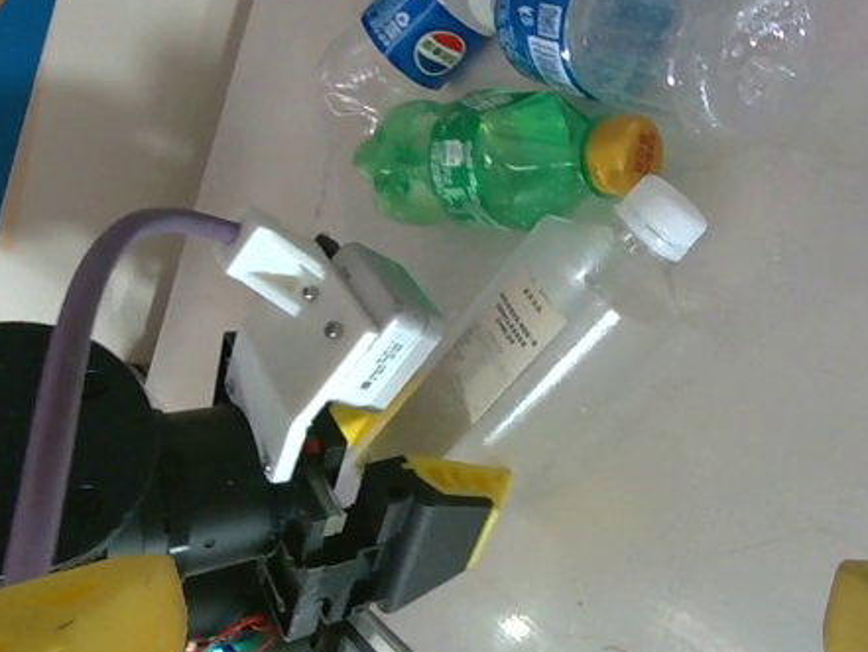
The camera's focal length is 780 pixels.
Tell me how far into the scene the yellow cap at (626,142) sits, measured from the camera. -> about 283 mm
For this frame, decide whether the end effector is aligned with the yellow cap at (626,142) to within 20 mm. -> no
